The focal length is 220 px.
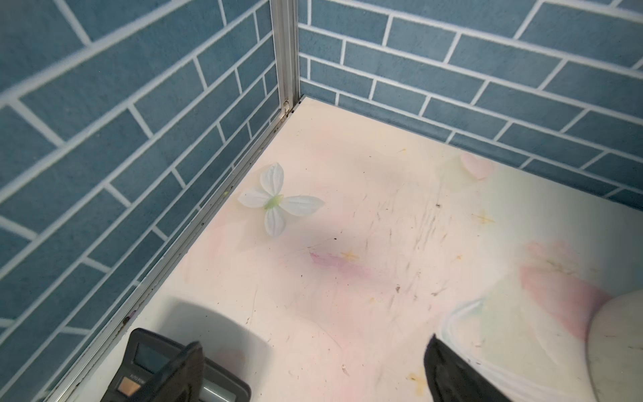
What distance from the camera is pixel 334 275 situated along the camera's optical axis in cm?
26.8

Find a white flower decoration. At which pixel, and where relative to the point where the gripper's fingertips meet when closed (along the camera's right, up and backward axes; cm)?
(274, 203), offset (-5.4, 7.2, -22.2)

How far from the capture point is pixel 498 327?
24.6cm

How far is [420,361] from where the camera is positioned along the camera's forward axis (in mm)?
228

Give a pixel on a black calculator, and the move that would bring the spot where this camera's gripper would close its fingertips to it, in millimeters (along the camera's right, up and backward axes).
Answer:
(145, 362), offset (-141, -61, -96)

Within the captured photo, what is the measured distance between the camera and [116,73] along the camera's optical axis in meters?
0.194

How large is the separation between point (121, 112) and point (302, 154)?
0.222 m

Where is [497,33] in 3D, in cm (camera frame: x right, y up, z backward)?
(22.7, 21.4, -27.8)

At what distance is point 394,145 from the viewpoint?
37.4cm

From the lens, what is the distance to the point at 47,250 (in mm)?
195

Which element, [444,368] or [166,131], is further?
[166,131]

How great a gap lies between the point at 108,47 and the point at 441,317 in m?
0.390

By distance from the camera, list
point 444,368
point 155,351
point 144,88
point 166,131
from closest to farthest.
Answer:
point 444,368, point 155,351, point 144,88, point 166,131

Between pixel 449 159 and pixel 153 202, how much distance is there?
16.92 inches

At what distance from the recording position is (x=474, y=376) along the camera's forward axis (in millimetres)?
69

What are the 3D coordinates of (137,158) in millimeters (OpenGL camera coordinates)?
(-185, 61, -237)

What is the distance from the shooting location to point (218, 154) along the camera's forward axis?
1.162ft

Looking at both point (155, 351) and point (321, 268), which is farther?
point (321, 268)

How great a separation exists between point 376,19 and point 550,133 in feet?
0.972
